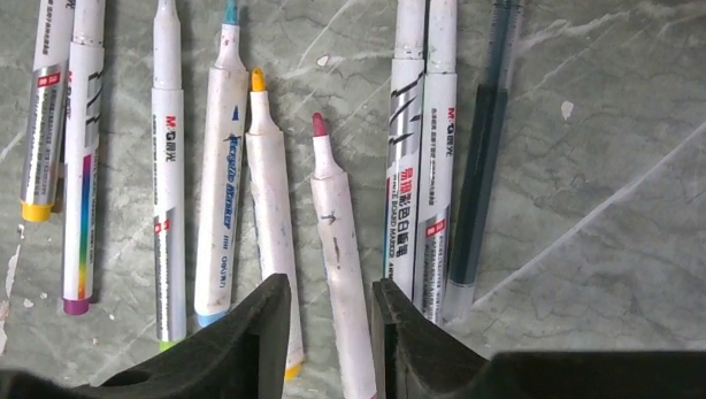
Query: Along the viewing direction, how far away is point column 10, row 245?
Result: about 19 cm
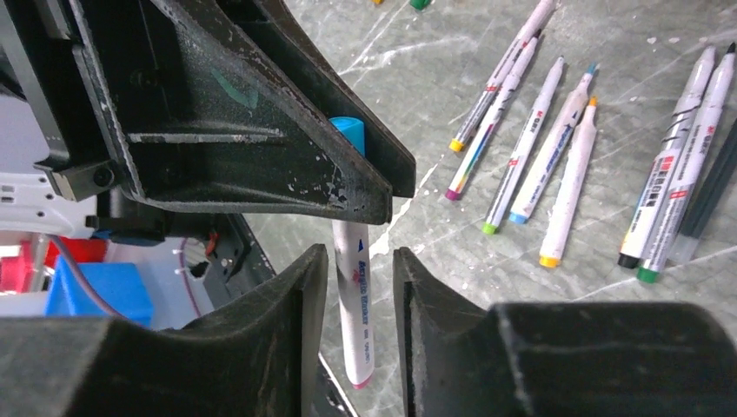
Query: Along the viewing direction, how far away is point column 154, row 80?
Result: about 11 cm
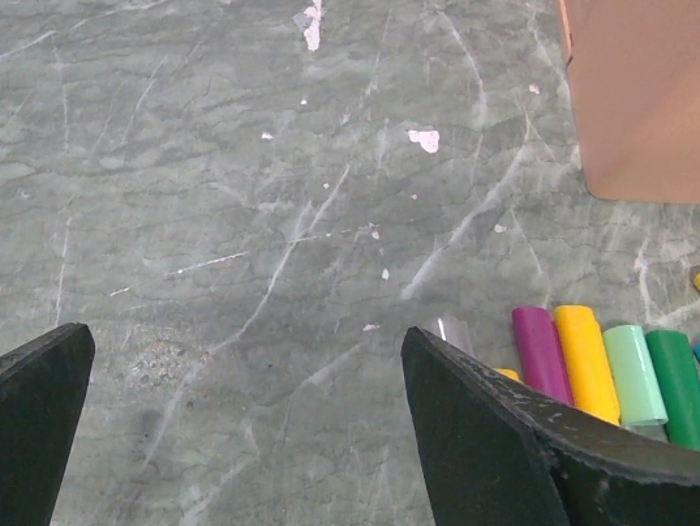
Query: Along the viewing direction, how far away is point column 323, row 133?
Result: about 23 cm
